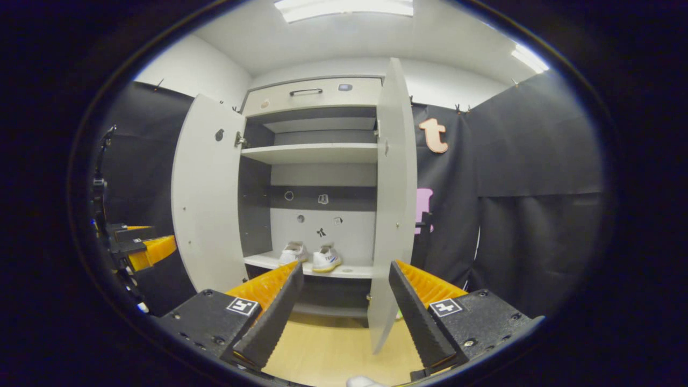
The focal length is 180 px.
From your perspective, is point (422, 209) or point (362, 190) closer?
point (362, 190)

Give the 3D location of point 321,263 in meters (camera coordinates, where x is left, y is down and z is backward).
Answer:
(0.074, 0.233, -0.502)

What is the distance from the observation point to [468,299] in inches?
2.43

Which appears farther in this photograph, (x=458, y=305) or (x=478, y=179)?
(x=478, y=179)

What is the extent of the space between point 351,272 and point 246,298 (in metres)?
0.50

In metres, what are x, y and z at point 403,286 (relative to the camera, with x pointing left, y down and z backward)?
(-0.042, 0.073, -0.104)

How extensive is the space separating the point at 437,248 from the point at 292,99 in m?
1.18

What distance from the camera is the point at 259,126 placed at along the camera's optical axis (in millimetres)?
618

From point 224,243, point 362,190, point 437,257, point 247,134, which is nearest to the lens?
point 224,243

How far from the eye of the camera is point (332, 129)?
732 millimetres

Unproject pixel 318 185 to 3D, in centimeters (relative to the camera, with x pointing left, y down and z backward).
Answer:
(12.2, -6.6, -77.1)

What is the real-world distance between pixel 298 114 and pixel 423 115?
2.925ft

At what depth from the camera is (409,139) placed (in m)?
0.20

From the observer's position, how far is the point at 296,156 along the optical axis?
618 millimetres

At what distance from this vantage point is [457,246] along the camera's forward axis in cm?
93.6

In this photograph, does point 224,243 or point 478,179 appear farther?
point 478,179

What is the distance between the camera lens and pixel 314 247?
0.78m

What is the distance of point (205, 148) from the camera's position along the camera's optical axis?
34.3 cm

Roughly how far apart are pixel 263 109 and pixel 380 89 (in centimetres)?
42.4

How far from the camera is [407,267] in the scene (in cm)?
13.0

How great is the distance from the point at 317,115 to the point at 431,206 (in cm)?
84.4

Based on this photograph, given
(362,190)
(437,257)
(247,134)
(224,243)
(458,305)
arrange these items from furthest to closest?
(437,257)
(362,190)
(247,134)
(224,243)
(458,305)

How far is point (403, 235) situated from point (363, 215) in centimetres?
55.5
